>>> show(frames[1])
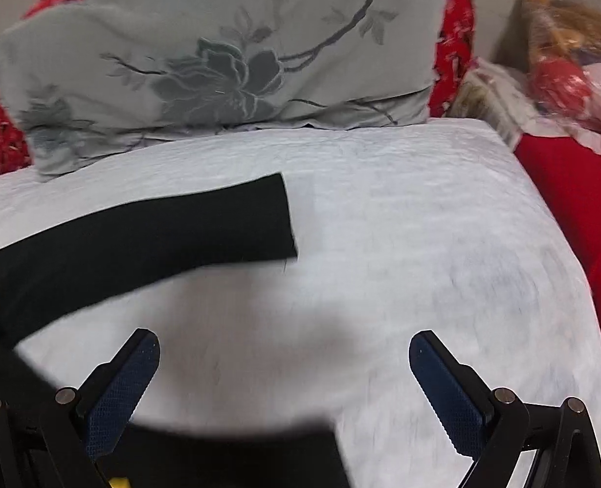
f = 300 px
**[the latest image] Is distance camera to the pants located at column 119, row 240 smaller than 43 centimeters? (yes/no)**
Yes.

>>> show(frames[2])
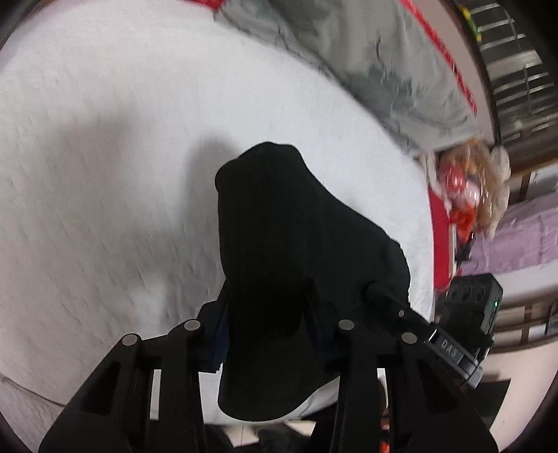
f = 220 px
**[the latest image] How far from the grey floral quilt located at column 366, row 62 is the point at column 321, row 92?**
About 12.7 centimeters.

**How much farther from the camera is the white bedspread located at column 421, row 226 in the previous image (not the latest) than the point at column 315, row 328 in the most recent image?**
17.8 centimeters.

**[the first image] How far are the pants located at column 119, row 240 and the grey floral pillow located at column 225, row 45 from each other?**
About 22.1 centimeters.

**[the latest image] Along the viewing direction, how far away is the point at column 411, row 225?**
About 39.6 centimeters.

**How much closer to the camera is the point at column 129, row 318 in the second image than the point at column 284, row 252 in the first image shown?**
12.6 centimeters.

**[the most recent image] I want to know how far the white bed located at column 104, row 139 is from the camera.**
About 11.5 centimeters.

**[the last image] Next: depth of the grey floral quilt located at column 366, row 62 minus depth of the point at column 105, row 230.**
About 17.1 centimeters.

